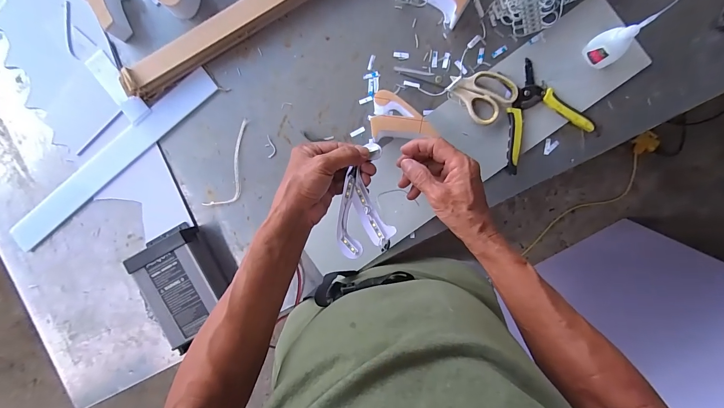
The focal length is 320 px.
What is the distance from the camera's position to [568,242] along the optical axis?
47.99 inches

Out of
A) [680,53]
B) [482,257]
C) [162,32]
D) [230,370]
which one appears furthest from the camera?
[162,32]

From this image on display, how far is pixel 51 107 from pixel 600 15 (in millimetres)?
931

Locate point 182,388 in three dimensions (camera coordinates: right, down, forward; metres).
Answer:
(-0.177, 0.182, 0.315)

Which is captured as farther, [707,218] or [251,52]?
[707,218]

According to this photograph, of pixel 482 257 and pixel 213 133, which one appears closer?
pixel 482 257

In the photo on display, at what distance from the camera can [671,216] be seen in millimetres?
1200

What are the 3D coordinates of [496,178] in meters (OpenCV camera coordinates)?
(0.218, -0.041, 0.517)

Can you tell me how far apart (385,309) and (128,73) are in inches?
21.73

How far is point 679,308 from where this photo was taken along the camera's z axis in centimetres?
118.9

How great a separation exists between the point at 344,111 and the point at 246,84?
17.4 centimetres

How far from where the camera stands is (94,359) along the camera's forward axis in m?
0.561

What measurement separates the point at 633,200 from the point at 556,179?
0.287 m

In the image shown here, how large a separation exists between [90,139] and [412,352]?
643 millimetres

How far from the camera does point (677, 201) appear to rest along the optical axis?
1.188 meters

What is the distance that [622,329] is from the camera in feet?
4.670

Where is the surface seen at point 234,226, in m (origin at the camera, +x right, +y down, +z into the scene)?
(-0.218, 0.039, 0.545)

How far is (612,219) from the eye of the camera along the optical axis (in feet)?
3.989

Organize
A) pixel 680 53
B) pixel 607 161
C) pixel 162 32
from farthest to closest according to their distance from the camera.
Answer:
pixel 607 161 → pixel 162 32 → pixel 680 53

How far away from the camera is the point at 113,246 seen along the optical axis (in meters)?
0.559

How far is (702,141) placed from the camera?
44.28 inches

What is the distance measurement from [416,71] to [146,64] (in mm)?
438

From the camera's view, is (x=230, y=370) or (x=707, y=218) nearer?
(x=230, y=370)
